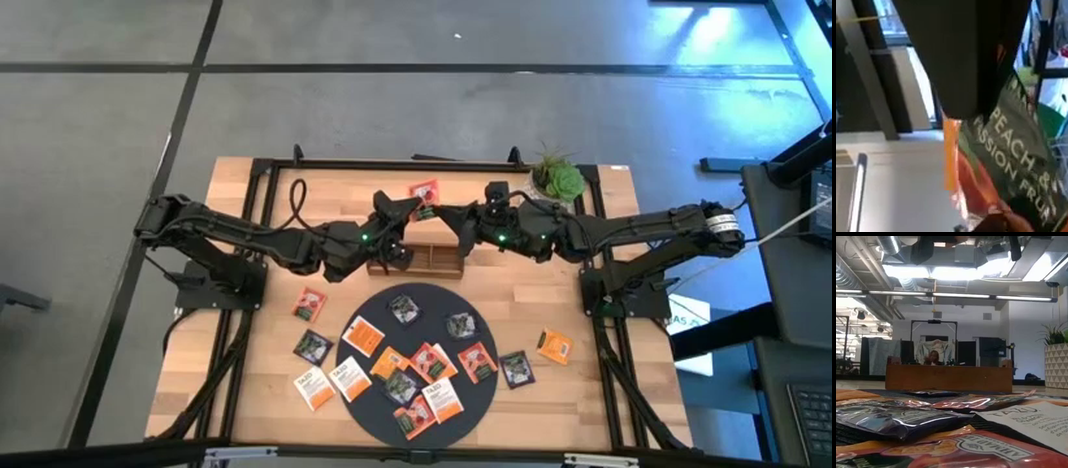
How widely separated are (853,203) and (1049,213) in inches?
204.54

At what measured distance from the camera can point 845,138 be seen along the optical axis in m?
5.638

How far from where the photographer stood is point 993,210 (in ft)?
0.340

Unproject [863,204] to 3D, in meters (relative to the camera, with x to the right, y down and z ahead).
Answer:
(-1.119, 1.137, 5.113)

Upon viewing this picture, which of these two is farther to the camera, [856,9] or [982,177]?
[856,9]

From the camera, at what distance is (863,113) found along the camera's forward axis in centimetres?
542.5

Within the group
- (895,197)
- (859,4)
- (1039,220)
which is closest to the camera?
(1039,220)

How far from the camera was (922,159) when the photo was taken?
17.732ft

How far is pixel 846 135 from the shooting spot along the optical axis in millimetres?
5665

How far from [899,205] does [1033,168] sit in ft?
16.912

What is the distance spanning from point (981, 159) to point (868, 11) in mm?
4493

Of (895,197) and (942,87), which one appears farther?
(895,197)

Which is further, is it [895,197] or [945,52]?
[895,197]

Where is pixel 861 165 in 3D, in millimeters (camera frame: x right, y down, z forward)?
(-1186, 660, 5349)

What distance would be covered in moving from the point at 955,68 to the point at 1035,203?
40 millimetres

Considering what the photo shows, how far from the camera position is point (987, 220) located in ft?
0.306

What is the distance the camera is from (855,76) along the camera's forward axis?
197.88 inches

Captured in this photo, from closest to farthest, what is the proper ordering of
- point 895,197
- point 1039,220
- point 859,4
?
1. point 1039,220
2. point 859,4
3. point 895,197

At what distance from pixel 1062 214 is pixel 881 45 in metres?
4.742

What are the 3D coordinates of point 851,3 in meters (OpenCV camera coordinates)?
(-1.007, -1.132, 4.303)

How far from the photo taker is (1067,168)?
198.64 inches

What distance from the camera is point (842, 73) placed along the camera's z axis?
5004 millimetres

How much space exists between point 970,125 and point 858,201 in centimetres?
518.5
